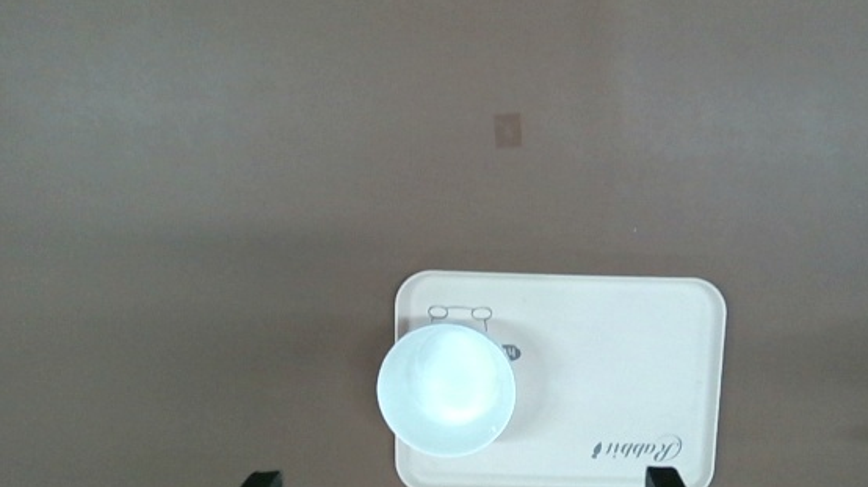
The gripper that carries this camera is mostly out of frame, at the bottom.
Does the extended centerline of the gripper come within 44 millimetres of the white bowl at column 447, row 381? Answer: No.
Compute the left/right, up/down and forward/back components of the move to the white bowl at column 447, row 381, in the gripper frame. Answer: 45 millimetres left / 93 millimetres down / 392 millimetres forward.
